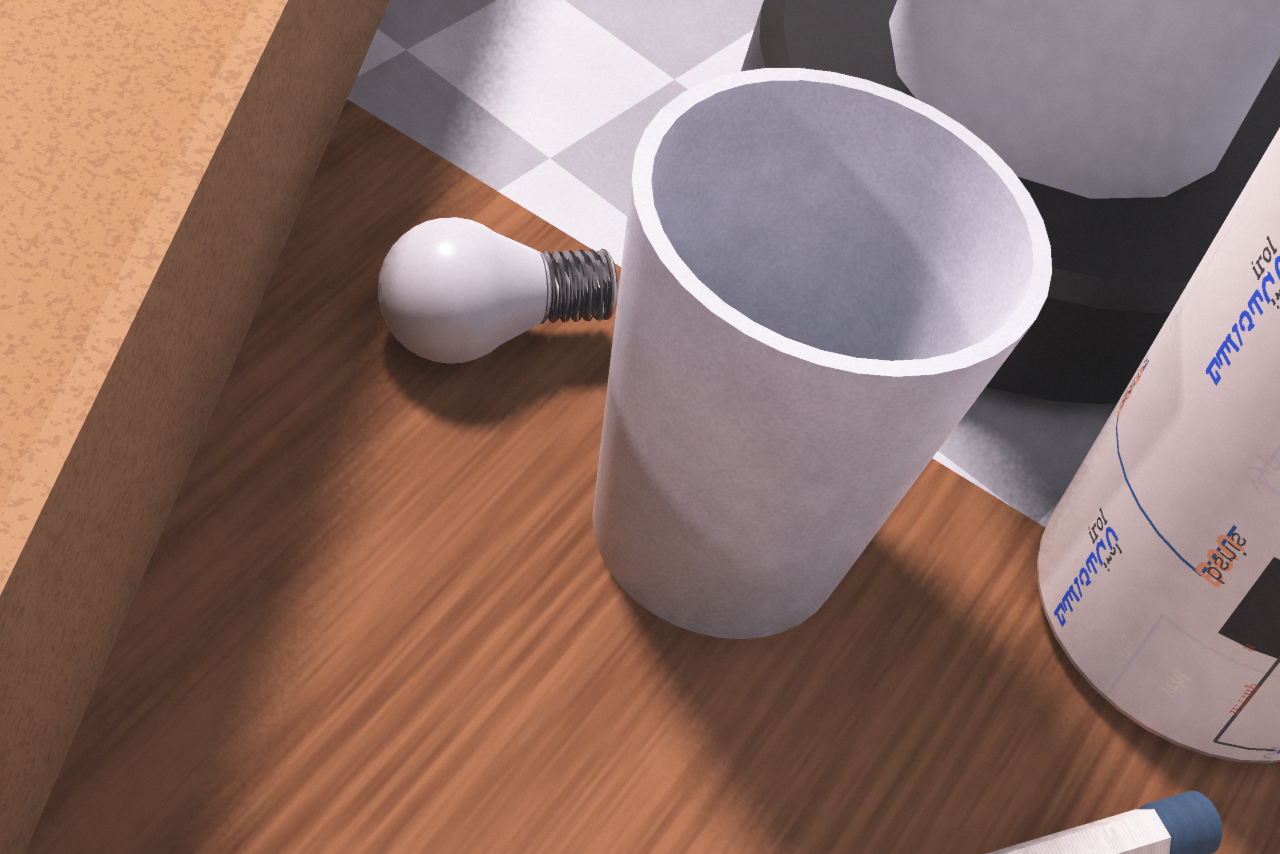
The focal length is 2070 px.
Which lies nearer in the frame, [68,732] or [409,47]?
[68,732]

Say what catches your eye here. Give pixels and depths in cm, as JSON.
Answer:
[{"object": "cup", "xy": [822, 261], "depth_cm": 36.0}]

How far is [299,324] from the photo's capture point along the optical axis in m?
0.389

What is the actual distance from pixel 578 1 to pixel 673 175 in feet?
0.491

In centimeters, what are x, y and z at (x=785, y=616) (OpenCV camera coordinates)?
(2.5, 3.3, 36.0)

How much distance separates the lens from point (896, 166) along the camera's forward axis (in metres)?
0.344

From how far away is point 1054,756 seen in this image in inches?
14.24

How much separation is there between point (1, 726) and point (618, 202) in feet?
0.647

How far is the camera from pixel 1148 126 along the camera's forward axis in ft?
1.296

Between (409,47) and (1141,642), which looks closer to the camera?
(1141,642)

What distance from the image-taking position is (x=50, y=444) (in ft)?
0.874

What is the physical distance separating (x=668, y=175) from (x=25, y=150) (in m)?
0.141

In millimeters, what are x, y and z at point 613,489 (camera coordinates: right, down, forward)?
(-5, 11, 352)

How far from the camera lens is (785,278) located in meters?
0.364

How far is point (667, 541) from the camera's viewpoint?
34.5 centimetres

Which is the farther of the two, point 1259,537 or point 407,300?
point 407,300

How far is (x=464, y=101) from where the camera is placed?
44.0 centimetres

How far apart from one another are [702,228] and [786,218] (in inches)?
0.61
